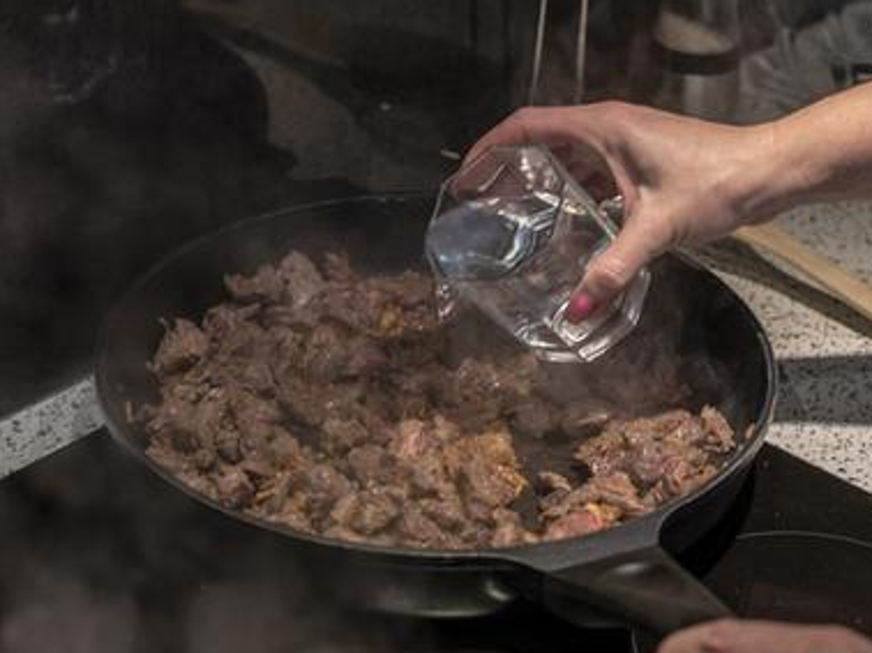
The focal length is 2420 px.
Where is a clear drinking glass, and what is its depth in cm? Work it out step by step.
Position in the image: (527, 252)
Opposite edges: (460, 171), (607, 349)
Size in pixels = √((607 − 460)² + (349 − 171)²) = 231 px
Physical size ≈ 10.1 cm
Distance = focal length × physical size / size in pixels = 2420 × 10.1 / 231 = 105.8 cm
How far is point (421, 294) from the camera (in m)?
1.123
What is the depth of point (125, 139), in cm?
107.5
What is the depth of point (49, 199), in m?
1.062
